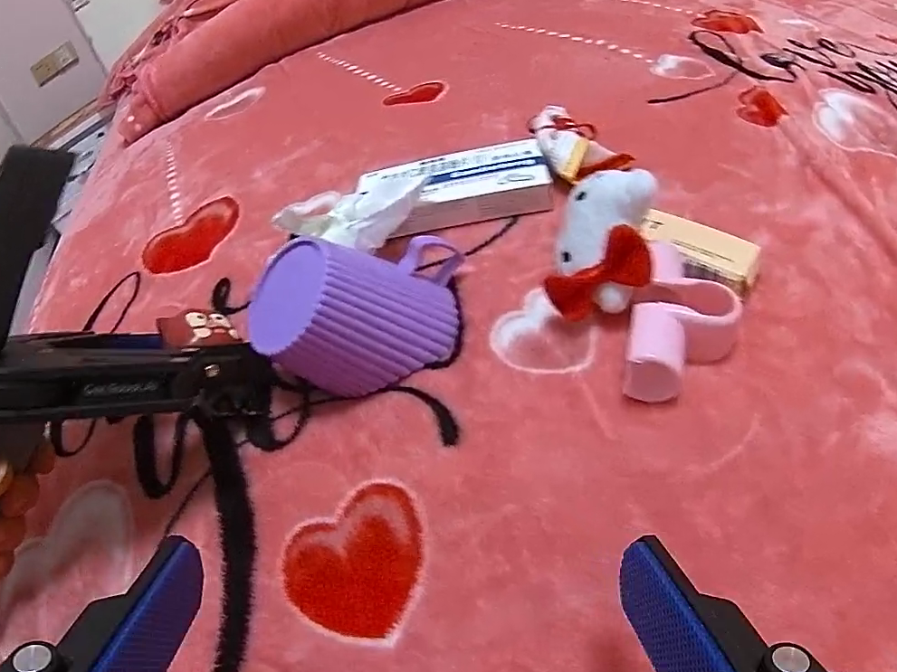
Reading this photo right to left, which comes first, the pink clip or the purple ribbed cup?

the pink clip

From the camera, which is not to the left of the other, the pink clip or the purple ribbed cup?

the pink clip

